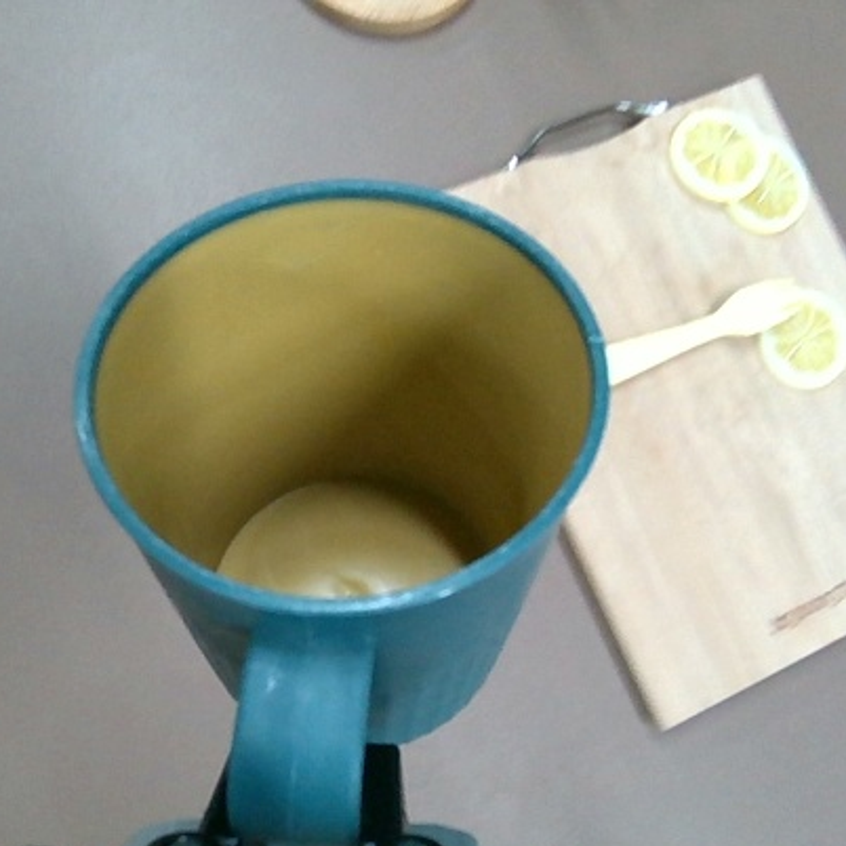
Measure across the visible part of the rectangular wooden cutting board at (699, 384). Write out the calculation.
Actual size ≈ 32.4 cm
Opposite edges: (583, 149), (828, 643)
Size in pixels = √((828 − 583)² + (643 − 149)²) = 551 px
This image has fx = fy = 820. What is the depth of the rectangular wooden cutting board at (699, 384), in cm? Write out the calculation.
Distance from the camera = focal length × actual size / size in pixels = 820 × 32.4 / 551 = 48.2 cm
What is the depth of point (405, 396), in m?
0.184
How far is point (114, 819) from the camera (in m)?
0.418
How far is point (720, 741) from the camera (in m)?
0.464
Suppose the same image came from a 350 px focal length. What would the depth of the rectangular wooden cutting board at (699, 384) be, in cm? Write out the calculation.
Distance from the camera = focal length × actual size / size in pixels = 350 × 32.4 / 551 = 20.6 cm
